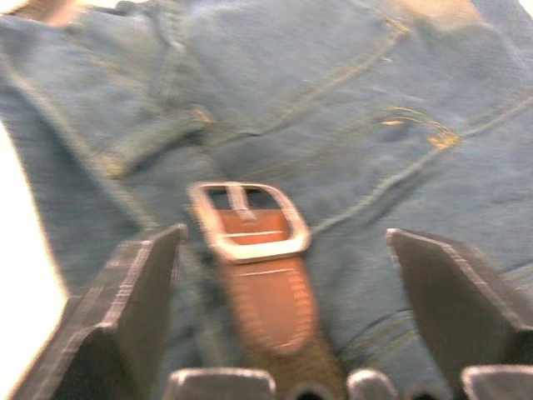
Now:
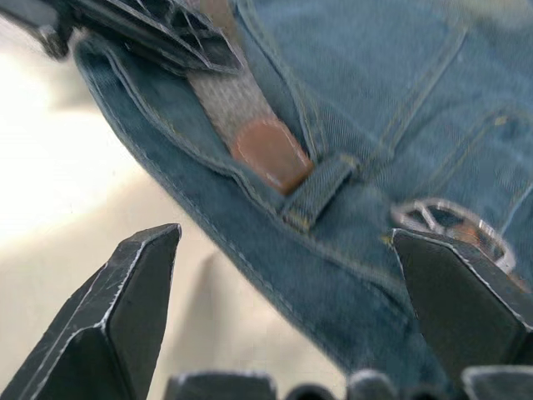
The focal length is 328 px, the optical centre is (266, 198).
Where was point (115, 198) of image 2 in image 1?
out of view
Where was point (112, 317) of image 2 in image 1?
on the gripper
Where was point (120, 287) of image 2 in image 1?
on the gripper
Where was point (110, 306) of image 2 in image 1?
on the gripper
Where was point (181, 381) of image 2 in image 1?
on the gripper
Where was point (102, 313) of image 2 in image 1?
on the gripper
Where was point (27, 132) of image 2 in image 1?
out of view
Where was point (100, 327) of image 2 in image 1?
on the gripper
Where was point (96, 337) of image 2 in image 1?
on the gripper
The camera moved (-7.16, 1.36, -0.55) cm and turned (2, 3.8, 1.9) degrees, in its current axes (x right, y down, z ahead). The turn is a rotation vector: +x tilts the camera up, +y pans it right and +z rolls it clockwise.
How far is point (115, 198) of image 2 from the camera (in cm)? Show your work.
Match in image 1: out of view, so can't triangulate
Estimated depth: about 13.7 cm
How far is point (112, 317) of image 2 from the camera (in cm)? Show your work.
Match in image 1: it moves with the camera, so can't triangulate
Estimated depth: about 5.9 cm
